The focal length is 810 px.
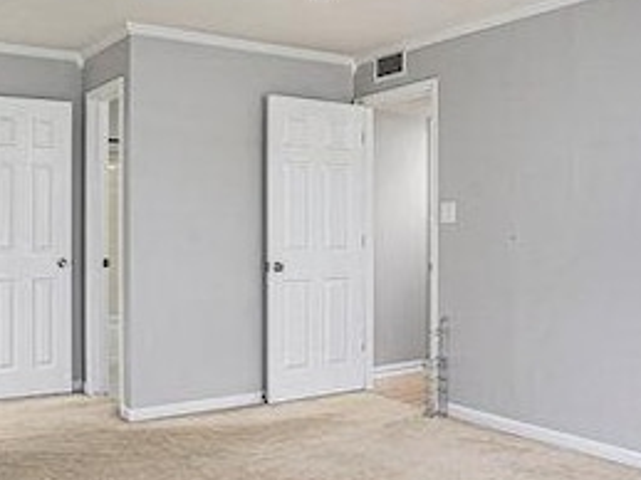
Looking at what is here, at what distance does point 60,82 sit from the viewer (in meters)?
5.87

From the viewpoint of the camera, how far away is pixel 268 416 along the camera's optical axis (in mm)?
5090

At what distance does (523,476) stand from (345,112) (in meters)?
2.85

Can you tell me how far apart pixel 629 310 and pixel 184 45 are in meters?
3.12

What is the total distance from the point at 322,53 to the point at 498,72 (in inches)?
58.8

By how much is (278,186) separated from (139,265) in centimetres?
104

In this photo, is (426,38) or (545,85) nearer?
(545,85)

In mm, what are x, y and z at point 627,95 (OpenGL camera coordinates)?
(1541, 725, -3941)

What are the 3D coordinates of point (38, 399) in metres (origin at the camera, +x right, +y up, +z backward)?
(-1.89, -1.07, -5.71)

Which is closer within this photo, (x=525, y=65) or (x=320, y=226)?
(x=525, y=65)

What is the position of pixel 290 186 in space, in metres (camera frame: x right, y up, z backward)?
(-0.19, 0.36, -5.50)

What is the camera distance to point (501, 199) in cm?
472

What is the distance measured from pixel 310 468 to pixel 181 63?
8.74ft

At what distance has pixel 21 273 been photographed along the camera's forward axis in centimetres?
570

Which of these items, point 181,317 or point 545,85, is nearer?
point 545,85

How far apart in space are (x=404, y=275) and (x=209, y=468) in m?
2.85

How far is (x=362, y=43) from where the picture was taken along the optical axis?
5.44 metres

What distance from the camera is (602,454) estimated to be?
4073mm

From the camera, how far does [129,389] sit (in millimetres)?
5034

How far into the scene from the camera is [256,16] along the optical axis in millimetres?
4793

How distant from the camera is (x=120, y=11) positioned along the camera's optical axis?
4727mm
